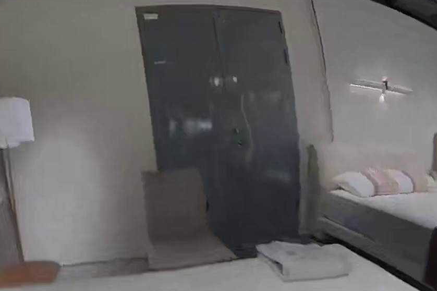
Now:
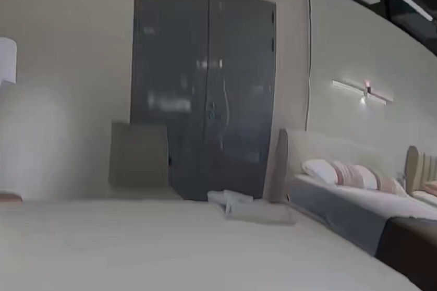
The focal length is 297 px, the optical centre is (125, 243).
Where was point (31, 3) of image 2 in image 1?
[34, 51]
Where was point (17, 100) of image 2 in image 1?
[39, 150]
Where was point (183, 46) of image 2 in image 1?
[197, 74]
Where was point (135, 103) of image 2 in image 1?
[158, 140]
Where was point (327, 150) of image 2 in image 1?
[357, 159]
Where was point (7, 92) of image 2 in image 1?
[27, 147]
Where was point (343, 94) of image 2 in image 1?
[362, 95]
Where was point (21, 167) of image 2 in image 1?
[54, 226]
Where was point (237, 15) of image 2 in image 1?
[245, 32]
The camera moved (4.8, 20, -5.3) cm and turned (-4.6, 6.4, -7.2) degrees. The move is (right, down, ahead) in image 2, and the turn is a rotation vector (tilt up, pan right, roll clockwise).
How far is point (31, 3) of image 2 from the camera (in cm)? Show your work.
Same point in image 1: (34, 51)
Lens distortion: too large to triangulate
Estimated depth ≈ 203.1 cm
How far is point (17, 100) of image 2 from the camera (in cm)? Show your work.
Same point in image 1: (39, 150)
Lens distortion: too large to triangulate
Estimated depth ≈ 234.8 cm
